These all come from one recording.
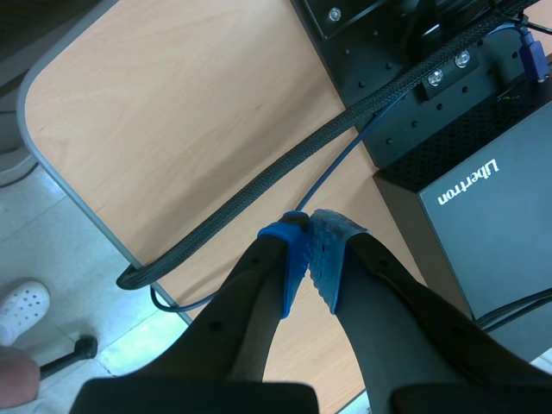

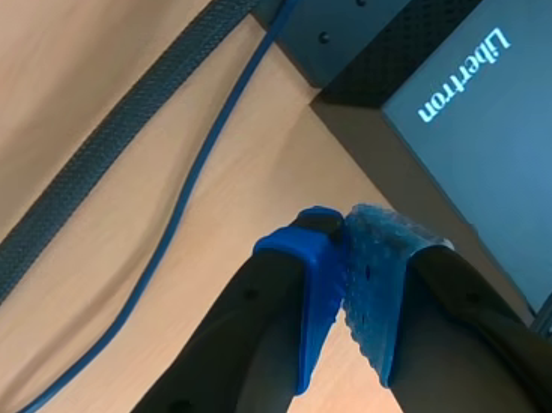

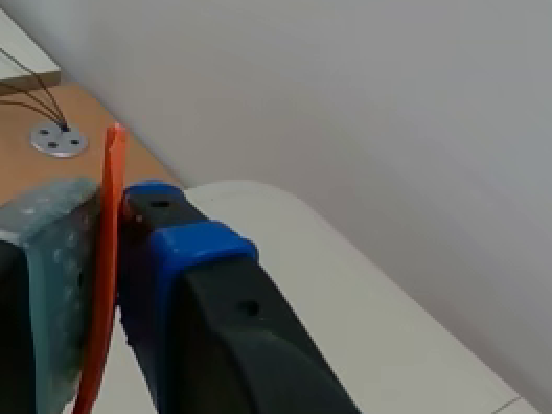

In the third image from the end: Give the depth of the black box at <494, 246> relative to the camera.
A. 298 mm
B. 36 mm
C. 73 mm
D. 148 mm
A

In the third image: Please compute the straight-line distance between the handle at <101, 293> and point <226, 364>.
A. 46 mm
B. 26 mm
A

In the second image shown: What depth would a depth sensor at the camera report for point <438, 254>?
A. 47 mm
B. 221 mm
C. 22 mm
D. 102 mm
D

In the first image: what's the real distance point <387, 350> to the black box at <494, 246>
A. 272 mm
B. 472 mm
A

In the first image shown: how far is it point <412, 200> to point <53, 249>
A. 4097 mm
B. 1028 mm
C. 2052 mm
B

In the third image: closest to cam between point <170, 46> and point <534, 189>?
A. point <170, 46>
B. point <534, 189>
B

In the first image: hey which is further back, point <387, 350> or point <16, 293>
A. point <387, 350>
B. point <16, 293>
B

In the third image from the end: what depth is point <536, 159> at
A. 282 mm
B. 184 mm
A

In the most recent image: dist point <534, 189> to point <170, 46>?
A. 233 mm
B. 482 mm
B

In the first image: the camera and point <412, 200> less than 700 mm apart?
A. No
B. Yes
B

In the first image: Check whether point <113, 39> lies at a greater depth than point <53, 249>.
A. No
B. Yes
A

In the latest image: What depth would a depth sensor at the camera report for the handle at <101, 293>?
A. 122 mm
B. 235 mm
A

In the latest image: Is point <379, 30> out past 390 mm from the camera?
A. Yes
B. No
A

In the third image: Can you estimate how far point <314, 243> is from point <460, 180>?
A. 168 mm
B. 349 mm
A

